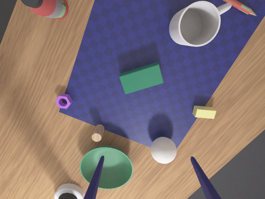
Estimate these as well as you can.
Q: Which is the far one, the bottle at x=48, y=7 or the block at x=141, y=78?
1: the bottle
2: the block
A: 2
Q: Calculate the distance from the block at x=141, y=78 to the bowl at x=111, y=168.
1: 294mm
2: 134mm
A: 1
Q: Could you estimate how far the bowl at x=111, y=168 is from the camera?
1: 721mm
2: 489mm
3: 1063mm
A: 2
Q: the camera and the cylinder at x=97, y=133 more than 700mm apart?
1: No
2: Yes
A: 1
